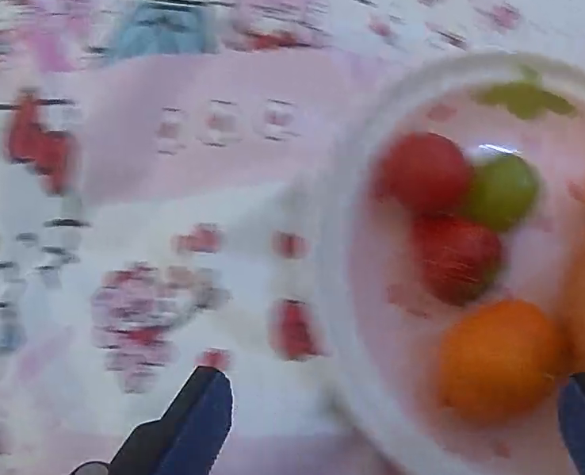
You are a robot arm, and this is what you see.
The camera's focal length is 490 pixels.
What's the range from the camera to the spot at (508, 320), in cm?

about 14.2 centimeters

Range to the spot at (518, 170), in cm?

about 17.0 centimeters

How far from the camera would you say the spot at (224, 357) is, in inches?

about 6.3 inches

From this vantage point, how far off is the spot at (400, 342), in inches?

about 6.7 inches

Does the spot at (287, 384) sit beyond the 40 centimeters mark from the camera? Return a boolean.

false

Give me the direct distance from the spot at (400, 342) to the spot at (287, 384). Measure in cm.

about 4.5 centimeters

